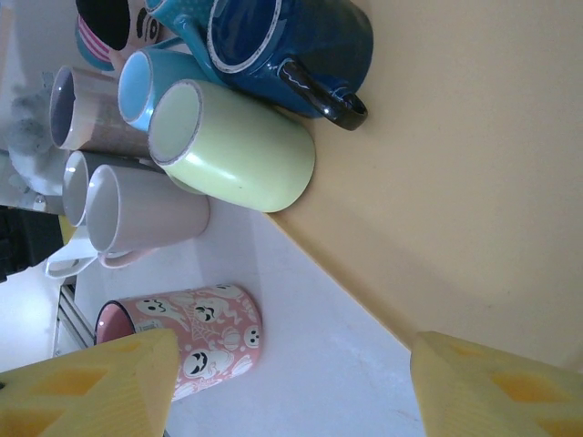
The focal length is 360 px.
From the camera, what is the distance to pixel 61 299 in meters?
0.734

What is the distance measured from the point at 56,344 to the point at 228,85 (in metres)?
0.757

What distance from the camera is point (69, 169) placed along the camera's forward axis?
39.2 cm

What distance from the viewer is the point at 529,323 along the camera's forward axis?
0.614ft

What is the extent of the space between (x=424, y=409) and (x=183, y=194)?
1.021ft

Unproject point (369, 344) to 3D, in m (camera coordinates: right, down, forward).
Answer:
(0.057, 0.090, 0.254)

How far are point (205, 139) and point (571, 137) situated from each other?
19.6cm

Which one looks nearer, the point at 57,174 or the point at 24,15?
the point at 57,174

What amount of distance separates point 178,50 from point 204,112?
0.476ft

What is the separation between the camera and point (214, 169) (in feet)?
0.755

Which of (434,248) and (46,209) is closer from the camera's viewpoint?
(434,248)

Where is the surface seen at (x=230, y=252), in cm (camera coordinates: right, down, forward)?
(-6.0, 3.5, 36.2)

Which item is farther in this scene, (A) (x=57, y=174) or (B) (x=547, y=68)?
(A) (x=57, y=174)

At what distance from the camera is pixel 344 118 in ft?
0.765

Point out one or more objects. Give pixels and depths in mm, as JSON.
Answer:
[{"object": "dark blue mug", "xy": [291, 41], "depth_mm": 208}, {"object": "green mug", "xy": [232, 150], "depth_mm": 230}]

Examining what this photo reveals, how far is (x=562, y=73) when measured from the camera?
18.0 cm

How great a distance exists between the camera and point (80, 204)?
1.268 ft

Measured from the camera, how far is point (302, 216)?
29.4 centimetres
